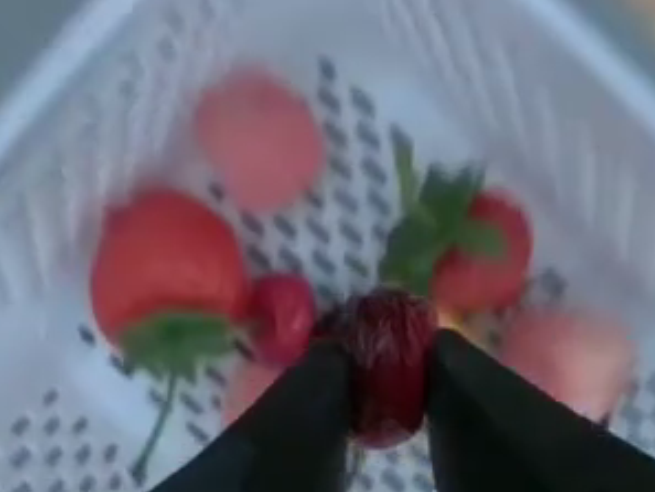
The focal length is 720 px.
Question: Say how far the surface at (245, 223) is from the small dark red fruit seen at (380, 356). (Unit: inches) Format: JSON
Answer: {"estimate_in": 3.7}

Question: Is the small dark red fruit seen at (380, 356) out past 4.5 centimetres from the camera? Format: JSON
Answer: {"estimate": true}

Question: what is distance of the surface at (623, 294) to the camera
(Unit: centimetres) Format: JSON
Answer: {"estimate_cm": 19.9}

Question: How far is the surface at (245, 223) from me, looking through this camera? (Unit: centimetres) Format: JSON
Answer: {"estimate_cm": 19.1}

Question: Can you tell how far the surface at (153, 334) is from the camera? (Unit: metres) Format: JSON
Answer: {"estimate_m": 0.175}

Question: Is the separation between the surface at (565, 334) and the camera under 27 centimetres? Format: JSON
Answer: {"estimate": true}

